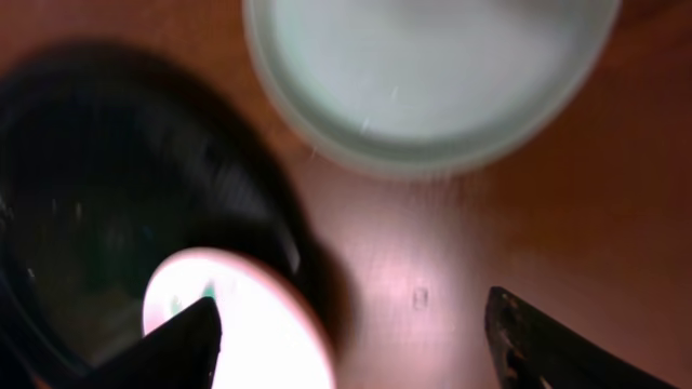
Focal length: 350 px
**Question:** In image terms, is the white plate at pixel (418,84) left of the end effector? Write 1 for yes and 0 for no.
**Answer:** 0

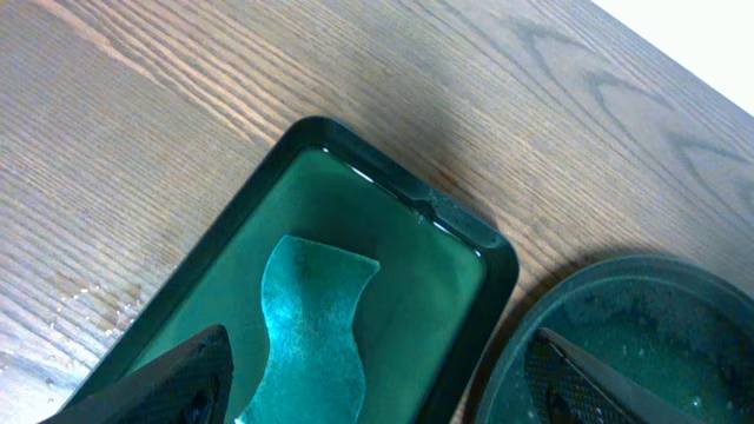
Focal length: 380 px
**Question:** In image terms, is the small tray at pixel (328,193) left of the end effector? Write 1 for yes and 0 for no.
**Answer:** 1

